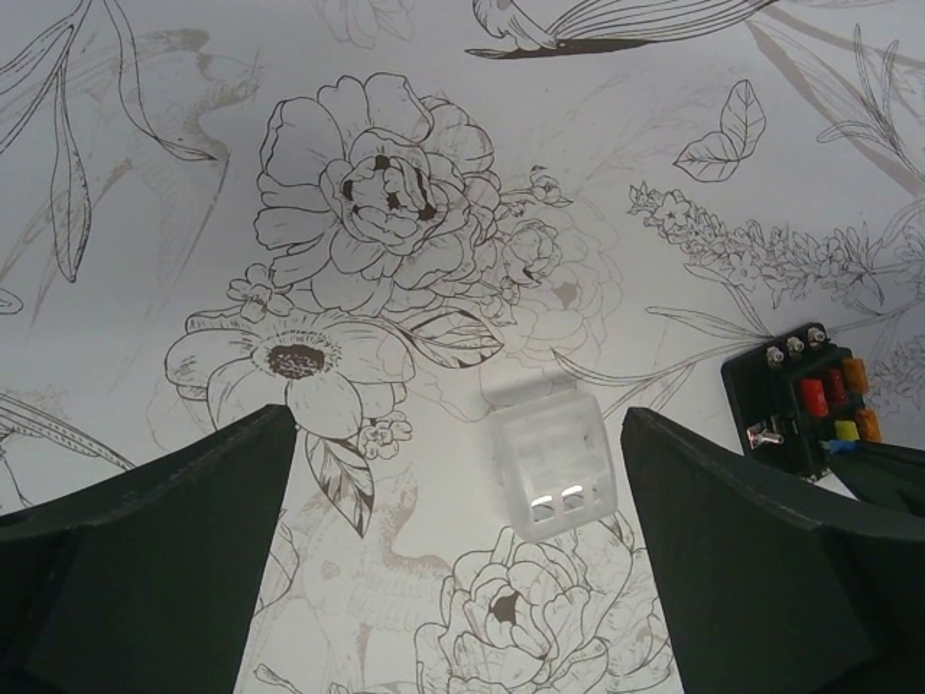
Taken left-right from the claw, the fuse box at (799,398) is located 0.18 metres right.
